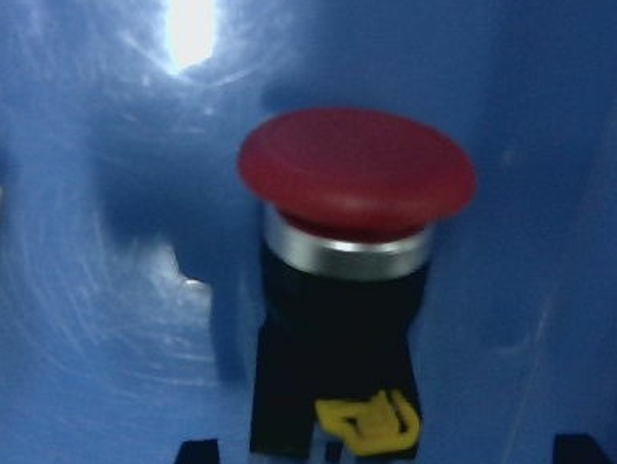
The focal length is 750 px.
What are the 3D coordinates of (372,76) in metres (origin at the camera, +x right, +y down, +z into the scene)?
(0.012, -0.028, 0.135)

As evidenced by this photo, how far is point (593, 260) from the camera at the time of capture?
15.2 centimetres

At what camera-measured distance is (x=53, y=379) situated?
16.8cm

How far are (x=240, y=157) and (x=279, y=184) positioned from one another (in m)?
0.01

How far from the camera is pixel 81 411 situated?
17.3cm

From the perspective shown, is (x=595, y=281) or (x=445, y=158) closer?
(x=445, y=158)

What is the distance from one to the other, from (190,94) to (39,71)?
2.7 centimetres

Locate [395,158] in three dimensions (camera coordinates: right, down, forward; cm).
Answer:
(1.5, -1.2, 12.4)

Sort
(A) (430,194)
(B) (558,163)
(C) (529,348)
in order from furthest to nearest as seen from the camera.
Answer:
(C) (529,348) → (B) (558,163) → (A) (430,194)

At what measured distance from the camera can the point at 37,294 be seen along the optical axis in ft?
0.52

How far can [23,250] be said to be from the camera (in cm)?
15.2

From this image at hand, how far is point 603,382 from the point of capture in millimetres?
167

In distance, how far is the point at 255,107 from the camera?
138 millimetres

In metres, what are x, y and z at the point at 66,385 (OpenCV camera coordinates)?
(-0.054, 0.034, 0.169)

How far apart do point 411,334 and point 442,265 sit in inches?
0.72

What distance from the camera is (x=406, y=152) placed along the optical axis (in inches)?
4.94

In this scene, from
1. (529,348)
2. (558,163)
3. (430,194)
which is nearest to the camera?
(430,194)

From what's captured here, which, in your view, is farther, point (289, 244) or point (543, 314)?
point (543, 314)

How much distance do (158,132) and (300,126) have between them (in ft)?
0.09

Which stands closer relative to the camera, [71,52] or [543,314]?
[71,52]

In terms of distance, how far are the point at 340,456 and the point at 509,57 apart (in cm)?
7.8

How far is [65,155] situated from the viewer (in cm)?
14.2

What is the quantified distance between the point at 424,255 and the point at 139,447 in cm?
9.0
